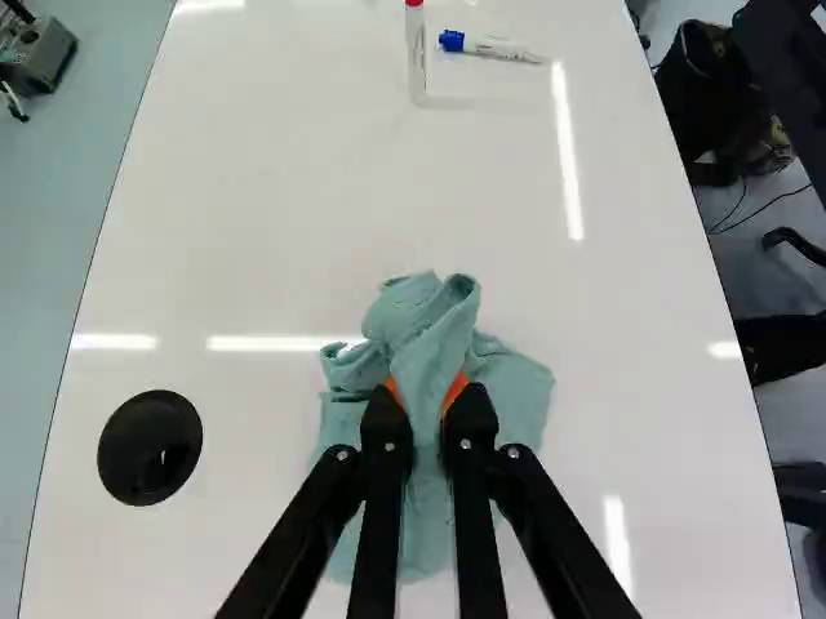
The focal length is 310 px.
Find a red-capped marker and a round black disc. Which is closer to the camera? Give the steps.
Red-capped marker: at (416, 54), depth ≈ 29.0 cm
Round black disc: at (150, 449), depth ≈ 24.6 cm
Comparison: 24.6 < 29.0
Closer: round black disc
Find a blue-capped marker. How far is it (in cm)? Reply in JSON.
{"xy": [488, 49], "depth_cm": 35.0}
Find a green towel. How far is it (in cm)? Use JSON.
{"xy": [426, 341], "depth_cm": 13.1}
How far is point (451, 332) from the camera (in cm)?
13.4
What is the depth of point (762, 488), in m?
0.237
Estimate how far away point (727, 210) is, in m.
1.191
